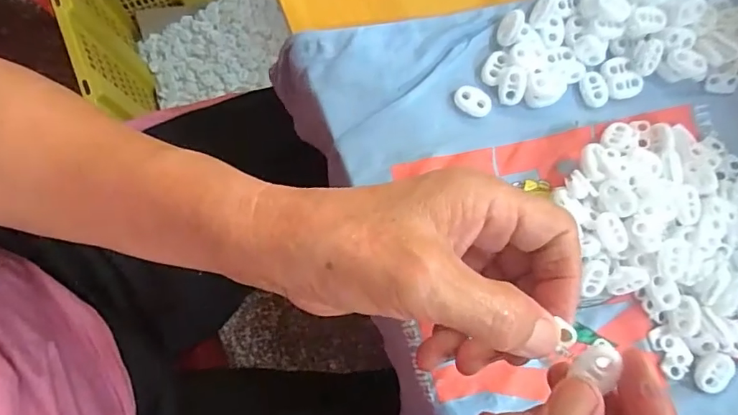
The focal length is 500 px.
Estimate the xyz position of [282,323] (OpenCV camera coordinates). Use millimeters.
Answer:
(-135, 181, 784)

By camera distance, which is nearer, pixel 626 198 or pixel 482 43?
pixel 626 198

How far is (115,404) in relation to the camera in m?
0.341

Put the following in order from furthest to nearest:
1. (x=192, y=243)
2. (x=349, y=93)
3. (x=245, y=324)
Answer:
1. (x=245, y=324)
2. (x=349, y=93)
3. (x=192, y=243)

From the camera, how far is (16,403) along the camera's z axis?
10.45 inches

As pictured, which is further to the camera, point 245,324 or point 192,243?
point 245,324

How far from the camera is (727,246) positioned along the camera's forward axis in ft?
0.913

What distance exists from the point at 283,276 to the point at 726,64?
30.3 centimetres

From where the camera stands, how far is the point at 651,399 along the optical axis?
0.171 metres

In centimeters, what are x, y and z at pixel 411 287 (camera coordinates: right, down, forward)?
(1.4, 2.7, 16.7)

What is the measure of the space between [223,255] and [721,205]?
0.266 m

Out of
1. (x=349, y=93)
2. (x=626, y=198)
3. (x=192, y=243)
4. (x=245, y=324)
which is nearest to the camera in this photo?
(x=192, y=243)

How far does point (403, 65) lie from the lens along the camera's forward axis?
305 millimetres

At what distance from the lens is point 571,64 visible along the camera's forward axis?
0.989 ft

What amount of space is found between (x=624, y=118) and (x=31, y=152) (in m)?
0.319

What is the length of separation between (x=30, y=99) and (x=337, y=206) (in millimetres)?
172

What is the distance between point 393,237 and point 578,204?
15.6 centimetres

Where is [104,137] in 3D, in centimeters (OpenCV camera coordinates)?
(-12.2, -3.2, 23.2)

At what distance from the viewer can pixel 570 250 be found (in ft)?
0.641

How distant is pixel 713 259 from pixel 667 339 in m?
0.051

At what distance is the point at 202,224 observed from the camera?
0.657ft

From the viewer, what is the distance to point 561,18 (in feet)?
1.033
